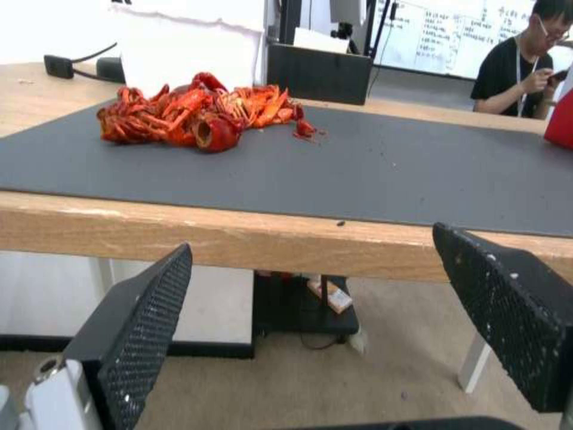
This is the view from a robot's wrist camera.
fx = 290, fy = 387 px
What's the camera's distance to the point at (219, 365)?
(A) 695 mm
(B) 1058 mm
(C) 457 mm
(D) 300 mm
(B) 1058 mm
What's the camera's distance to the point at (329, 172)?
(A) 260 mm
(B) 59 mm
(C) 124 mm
(A) 260 mm
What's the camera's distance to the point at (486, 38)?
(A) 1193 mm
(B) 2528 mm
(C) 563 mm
(B) 2528 mm
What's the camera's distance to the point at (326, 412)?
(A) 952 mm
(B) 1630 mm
(A) 952 mm
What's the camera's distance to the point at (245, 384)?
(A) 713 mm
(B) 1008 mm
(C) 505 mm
(B) 1008 mm
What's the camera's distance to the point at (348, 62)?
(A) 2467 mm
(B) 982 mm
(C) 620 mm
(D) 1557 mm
(C) 620 mm
